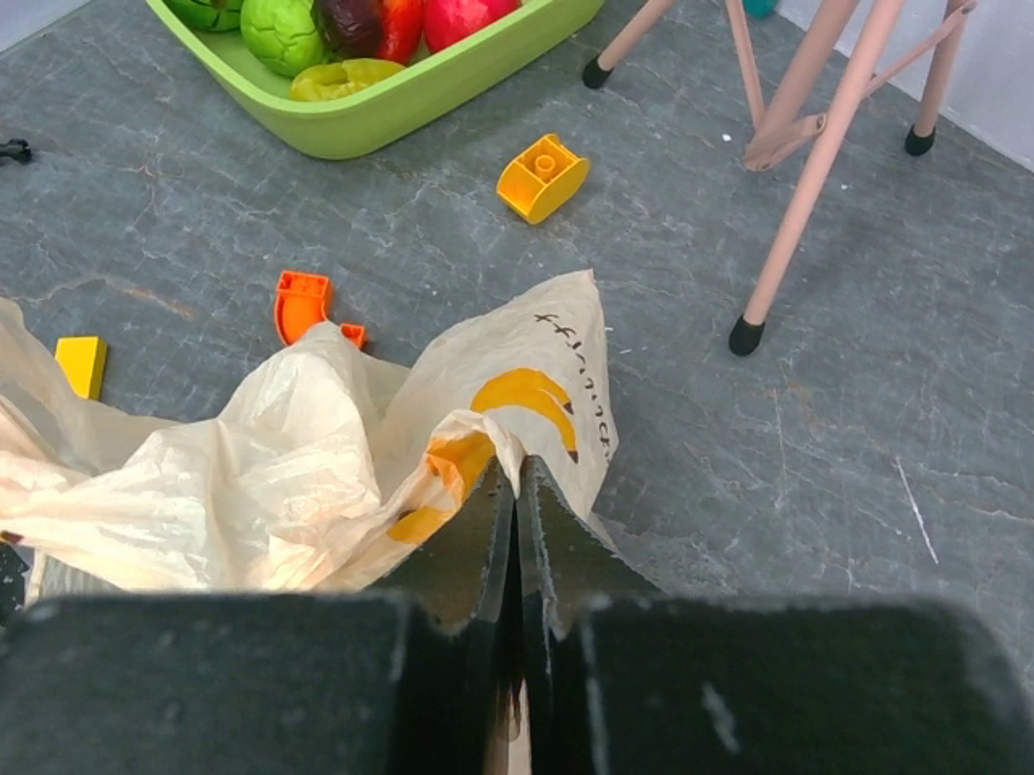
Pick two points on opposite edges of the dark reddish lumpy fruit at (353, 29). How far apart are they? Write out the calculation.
Real span ≈ 4.5 cm
Edges: (317, 29), (382, 29)
Span in pixels = 382 - 317 = 65 px
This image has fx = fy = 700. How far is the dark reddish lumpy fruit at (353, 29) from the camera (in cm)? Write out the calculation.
Distance = focal length · real span / span in pixels = 700 · 4.5 / 65 = 48.5 cm
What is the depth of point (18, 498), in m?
0.17
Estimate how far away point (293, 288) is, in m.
0.46
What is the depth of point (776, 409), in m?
0.46
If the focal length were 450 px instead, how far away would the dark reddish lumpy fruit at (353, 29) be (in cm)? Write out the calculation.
Distance = focal length · real span / span in pixels = 450 · 4.5 / 65 = 31.2 cm
